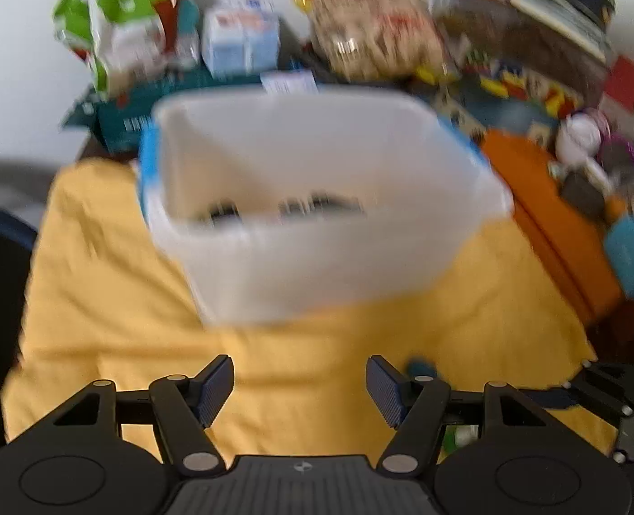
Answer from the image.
Input: If I'm looking through this camera, how far away is pixel (404, 293)?
Output: Close to 336 millimeters.
Input: Pixel (519, 90) or pixel (189, 321): which one is farther away from the camera?
Output: The farther one is pixel (519, 90).
Input: How distant is pixel (303, 279) from pixel (263, 83)?
Output: About 339 millimeters.
Input: What's the range from the camera to pixel (77, 470)?
Output: I'd say 46 millimeters.
Input: Based on this photo, what's the distance between pixel (189, 321) and pixel (77, 470)?
Output: Best guess: 232 millimeters.
Input: How far into the scene is pixel (263, 83), counting from the camera?
Output: 440 millimeters or so.
